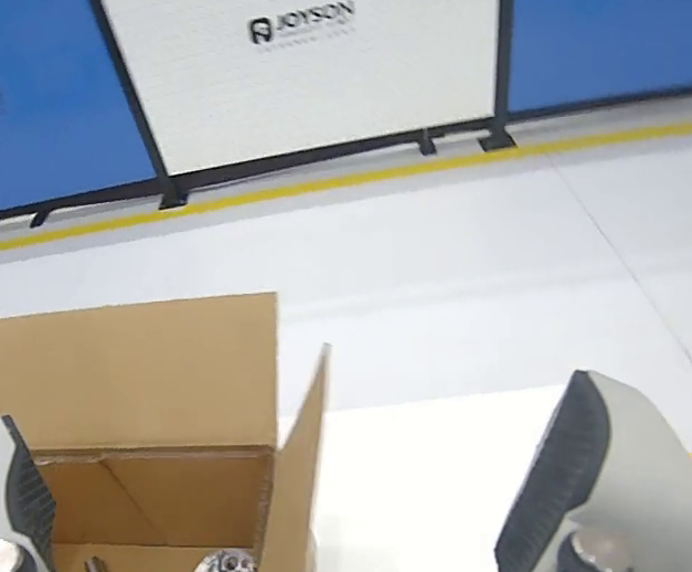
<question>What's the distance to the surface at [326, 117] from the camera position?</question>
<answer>2.38 m</answer>
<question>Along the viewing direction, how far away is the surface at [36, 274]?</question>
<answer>2.16 m</answer>
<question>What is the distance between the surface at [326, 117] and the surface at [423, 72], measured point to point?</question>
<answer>0.44 m</answer>
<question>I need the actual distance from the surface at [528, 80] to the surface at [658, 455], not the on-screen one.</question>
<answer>2.49 m</answer>
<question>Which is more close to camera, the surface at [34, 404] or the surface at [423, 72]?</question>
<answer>the surface at [34, 404]</answer>
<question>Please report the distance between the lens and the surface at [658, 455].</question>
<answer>0.08 m</answer>
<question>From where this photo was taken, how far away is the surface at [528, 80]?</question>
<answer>2.32 m</answer>
